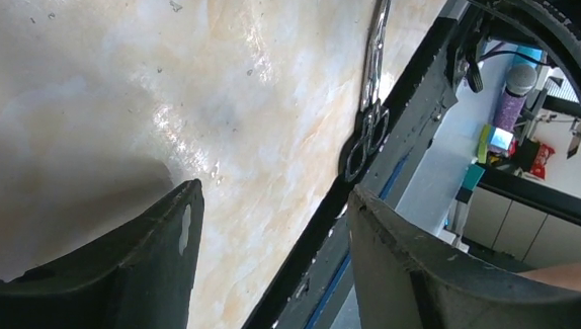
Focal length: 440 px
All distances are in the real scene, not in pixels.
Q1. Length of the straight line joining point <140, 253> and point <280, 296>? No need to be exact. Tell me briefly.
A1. distance from point <140, 253> to point <280, 296> is roughly 9 inches

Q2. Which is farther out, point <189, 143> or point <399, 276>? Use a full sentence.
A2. Between point <189, 143> and point <399, 276>, the more distant from the lens is point <189, 143>.

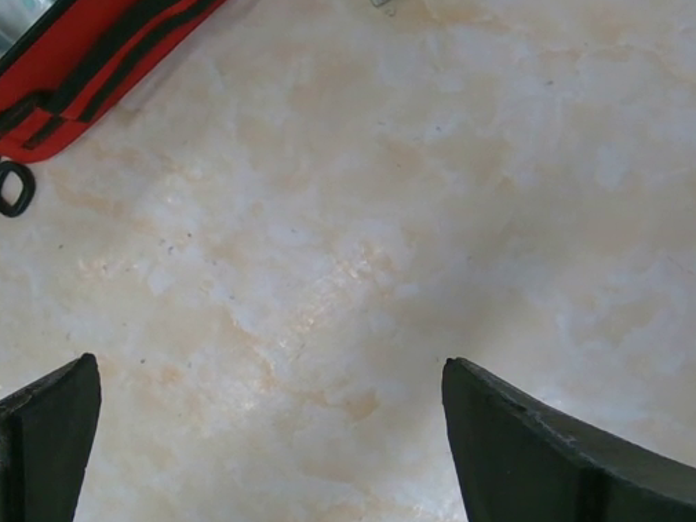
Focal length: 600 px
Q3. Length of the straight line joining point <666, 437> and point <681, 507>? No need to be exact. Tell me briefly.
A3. distance from point <666, 437> to point <681, 507> is roughly 10 inches

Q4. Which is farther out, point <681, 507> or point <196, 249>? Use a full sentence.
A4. Between point <681, 507> and point <196, 249>, the more distant from the lens is point <196, 249>.

